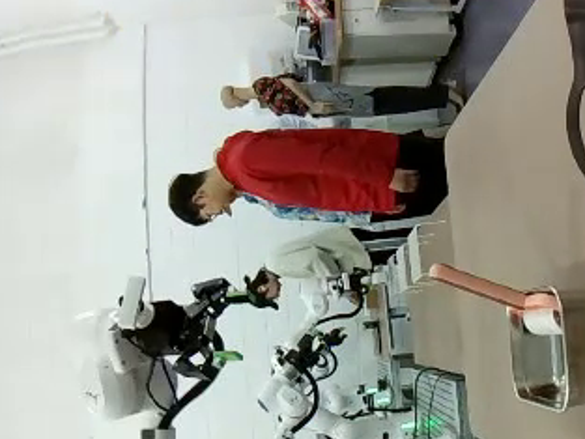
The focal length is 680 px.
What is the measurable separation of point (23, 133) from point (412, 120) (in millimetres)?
3270

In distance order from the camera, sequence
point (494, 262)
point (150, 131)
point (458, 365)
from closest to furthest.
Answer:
point (494, 262) < point (458, 365) < point (150, 131)

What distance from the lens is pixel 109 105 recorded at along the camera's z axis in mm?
5564

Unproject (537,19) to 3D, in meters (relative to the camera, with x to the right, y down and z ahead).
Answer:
(0.290, -0.251, 0.767)

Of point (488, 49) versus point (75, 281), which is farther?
point (75, 281)

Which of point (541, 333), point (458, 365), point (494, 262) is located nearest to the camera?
point (541, 333)

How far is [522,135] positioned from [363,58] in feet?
15.771

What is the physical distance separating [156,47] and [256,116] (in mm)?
1092

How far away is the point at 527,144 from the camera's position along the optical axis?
837 millimetres

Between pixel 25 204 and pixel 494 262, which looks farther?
pixel 25 204

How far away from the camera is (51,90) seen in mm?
5552

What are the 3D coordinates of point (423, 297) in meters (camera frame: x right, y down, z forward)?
(0.513, 0.306, 2.617)

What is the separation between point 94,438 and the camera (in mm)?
4948

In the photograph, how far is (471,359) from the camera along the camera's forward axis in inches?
46.93

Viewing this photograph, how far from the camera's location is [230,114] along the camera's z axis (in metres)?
5.629

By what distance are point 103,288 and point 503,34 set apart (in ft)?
11.441

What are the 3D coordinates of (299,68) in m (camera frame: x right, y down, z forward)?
(0.044, -1.285, 5.660)

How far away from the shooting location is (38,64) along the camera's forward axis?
220.49 inches

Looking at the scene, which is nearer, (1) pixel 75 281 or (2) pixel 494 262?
(2) pixel 494 262

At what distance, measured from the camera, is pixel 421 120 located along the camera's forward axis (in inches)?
219.17

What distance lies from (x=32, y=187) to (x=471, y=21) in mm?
3660

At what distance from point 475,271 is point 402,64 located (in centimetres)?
474.2

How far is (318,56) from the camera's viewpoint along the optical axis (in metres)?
5.455
